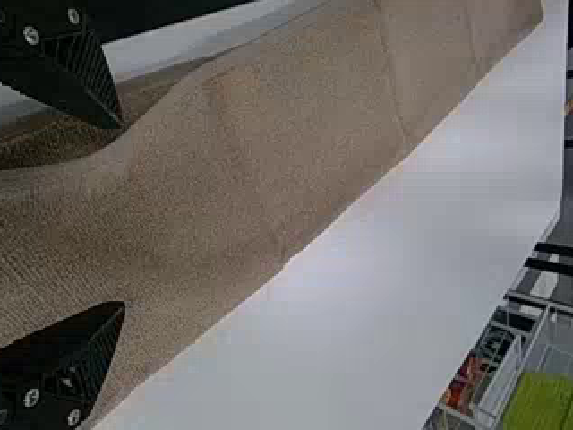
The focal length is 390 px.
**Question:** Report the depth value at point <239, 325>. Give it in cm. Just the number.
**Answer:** 30.1

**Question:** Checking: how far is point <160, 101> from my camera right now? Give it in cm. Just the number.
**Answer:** 22.0

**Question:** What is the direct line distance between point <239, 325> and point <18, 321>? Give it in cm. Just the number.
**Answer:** 14.8

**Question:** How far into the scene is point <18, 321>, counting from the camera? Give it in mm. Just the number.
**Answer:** 202

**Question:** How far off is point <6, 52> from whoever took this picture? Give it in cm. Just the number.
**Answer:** 11.7

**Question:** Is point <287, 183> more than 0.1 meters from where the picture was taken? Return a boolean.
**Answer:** True

